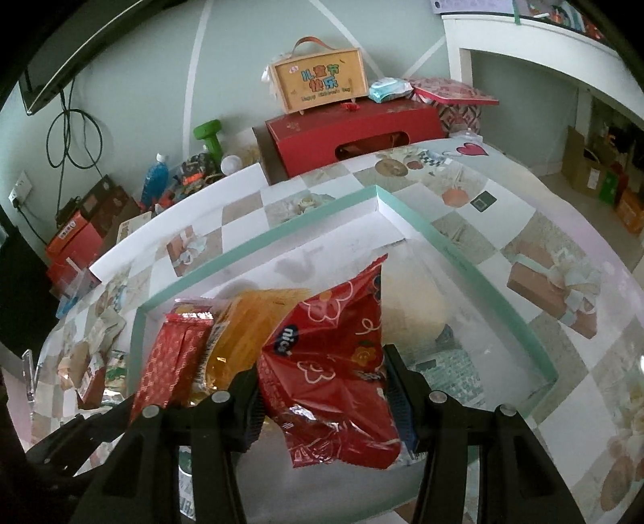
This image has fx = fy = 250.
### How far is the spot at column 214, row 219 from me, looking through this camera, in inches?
Roughly 12 inches

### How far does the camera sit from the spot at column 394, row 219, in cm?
Roughly 23 centimetres

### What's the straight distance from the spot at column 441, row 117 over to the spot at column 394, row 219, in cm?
Roughly 43 centimetres

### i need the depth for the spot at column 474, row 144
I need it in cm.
Roughly 31 centimetres

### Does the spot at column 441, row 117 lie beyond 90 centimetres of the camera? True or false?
False

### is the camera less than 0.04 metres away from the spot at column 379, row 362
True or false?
False

